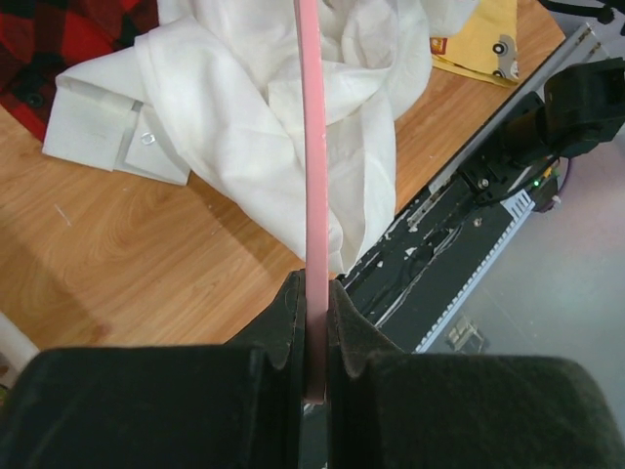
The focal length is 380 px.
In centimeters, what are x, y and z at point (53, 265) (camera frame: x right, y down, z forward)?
(-22.2, 2.3, 31.6)

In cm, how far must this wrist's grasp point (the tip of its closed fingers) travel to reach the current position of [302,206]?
18.8

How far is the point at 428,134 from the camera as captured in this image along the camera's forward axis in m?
0.48

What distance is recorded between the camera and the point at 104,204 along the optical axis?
0.34 metres

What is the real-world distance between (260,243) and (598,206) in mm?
524

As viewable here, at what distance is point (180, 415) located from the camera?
3.0 cm

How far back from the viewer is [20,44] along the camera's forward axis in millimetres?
265

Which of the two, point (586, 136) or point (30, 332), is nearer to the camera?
point (30, 332)

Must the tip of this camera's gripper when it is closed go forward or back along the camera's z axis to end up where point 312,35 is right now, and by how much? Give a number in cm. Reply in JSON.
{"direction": "back", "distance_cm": 2.0}

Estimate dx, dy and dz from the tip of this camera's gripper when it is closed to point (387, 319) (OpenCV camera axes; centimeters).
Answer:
(7.6, 7.1, 26.8)

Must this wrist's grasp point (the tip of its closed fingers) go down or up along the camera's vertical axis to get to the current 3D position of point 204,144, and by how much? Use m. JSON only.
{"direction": "up", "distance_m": 0.101}

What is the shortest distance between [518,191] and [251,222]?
0.36 meters

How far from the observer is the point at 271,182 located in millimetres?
342

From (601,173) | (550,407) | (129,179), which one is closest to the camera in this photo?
(550,407)

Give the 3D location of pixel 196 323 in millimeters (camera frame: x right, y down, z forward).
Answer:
(-112, 79, 350)

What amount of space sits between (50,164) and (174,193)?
0.10 meters

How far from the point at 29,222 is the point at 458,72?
516 mm

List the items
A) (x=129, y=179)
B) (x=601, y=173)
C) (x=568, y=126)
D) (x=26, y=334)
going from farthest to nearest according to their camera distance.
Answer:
(x=601, y=173)
(x=568, y=126)
(x=129, y=179)
(x=26, y=334)

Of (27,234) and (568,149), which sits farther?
(568,149)

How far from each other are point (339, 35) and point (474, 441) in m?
0.41

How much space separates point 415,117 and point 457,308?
23.9cm

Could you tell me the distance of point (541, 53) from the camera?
0.58 m

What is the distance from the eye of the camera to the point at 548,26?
594 millimetres

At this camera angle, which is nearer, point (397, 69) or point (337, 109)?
point (337, 109)

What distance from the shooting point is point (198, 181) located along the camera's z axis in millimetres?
369

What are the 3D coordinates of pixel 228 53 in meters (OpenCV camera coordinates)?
(-0.079, -0.161, 0.329)

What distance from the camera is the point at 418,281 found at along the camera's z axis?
43.9cm
